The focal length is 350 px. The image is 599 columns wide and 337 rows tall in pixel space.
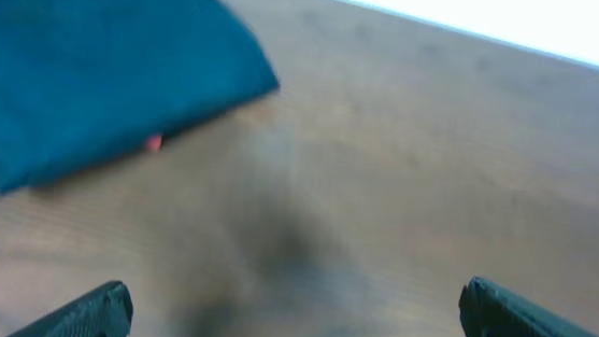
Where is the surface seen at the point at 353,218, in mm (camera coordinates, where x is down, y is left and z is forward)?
(48, -52, 339)

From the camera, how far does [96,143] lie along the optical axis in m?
0.268

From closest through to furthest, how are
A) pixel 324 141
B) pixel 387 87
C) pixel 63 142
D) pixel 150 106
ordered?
1. pixel 63 142
2. pixel 150 106
3. pixel 324 141
4. pixel 387 87

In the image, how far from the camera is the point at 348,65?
0.487 m

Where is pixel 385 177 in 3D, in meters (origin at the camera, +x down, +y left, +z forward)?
(0.009, -0.093, 0.377)

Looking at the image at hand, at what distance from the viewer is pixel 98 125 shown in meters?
0.268

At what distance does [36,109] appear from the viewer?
25.1 centimetres

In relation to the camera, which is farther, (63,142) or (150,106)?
(150,106)

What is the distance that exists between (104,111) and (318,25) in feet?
1.183

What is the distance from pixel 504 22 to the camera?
1.954ft

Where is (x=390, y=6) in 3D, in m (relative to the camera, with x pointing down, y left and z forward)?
(-0.277, -0.157, 0.605)

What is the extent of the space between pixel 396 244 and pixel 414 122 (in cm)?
17.9

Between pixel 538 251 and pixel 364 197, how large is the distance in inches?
7.44

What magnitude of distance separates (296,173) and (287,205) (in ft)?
0.128

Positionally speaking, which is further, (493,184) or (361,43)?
(361,43)

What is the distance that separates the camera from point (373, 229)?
335mm

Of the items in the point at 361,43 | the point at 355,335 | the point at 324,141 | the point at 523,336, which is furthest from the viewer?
the point at 361,43

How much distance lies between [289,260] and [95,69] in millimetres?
227

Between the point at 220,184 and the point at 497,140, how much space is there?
0.354 meters

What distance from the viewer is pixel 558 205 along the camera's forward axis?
1.319ft

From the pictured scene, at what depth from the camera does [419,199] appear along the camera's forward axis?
0.368m

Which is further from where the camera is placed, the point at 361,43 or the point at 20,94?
the point at 361,43

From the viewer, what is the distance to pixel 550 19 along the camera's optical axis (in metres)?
0.583
